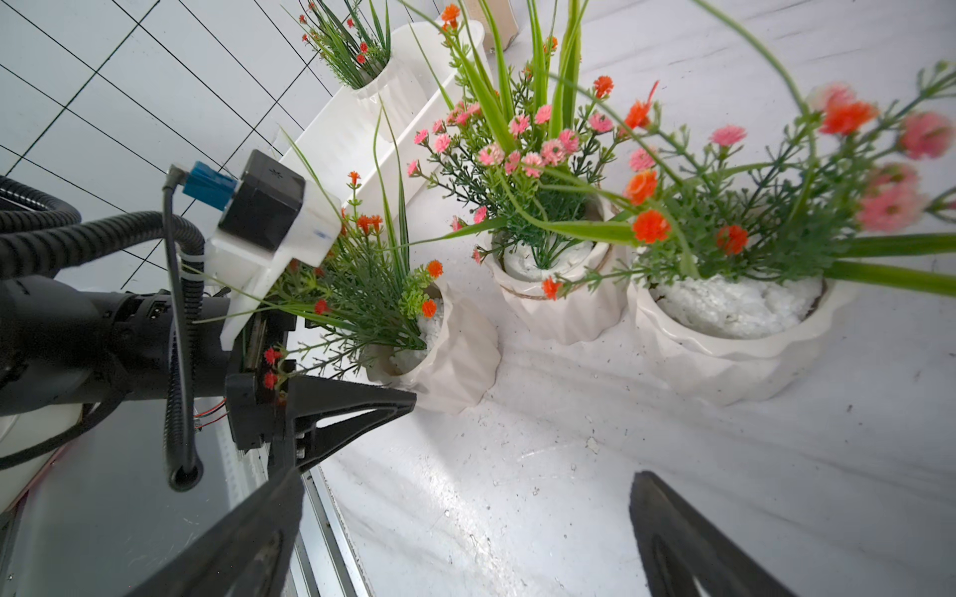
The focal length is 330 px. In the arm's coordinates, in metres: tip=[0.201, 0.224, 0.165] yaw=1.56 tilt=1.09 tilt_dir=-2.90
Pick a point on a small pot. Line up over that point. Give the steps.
Small pot: pixel (453, 378)
Where the gripper would land: (571, 512)
Gap right in the image ≈ -0.059 m
Gap up in the image ≈ 0.073 m
Image right, in the arm's axes = (cos(yaw), sin(yaw)) = (cos(1.56), sin(1.56)) = (0.011, 1.000)
Image up, in the arm's axes = (-sin(yaw), cos(yaw)) = (-1.000, 0.011)
Move = gap right * image right + gap up * image up = -0.059 * (0.011, 1.000) + 0.073 * (-1.000, 0.011) = (-0.074, -0.058) m
Goal = tip + move = (0.201, 0.224) + (-0.074, -0.058) = (0.127, 0.166) m
Length of the move = sqrt((-0.074)^2 + (-0.058)^2) = 0.094 m
Already lined up (within 0.02 m)? 0.094 >= 0.02, so no
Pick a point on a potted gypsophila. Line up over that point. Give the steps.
Potted gypsophila: pixel (738, 295)
Where the gripper would land: (571, 512)
Gap right in the image ≈ 0.107 m
Gap up in the image ≈ 0.083 m
Image right, in the arm's axes = (cos(yaw), sin(yaw)) = (cos(1.56), sin(1.56)) = (0.011, 1.000)
Image up, in the arm's axes = (-sin(yaw), cos(yaw)) = (-1.000, 0.011)
Move = gap right * image right + gap up * image up = 0.107 * (0.011, 1.000) + 0.083 * (-1.000, 0.011) = (-0.082, 0.108) m
Goal = tip + move = (0.201, 0.224) + (-0.082, 0.108) = (0.119, 0.332) m
Length of the move = sqrt((-0.082)^2 + 0.108^2) = 0.136 m
Already lined up (within 0.02 m)? 0.136 >= 0.02, so no
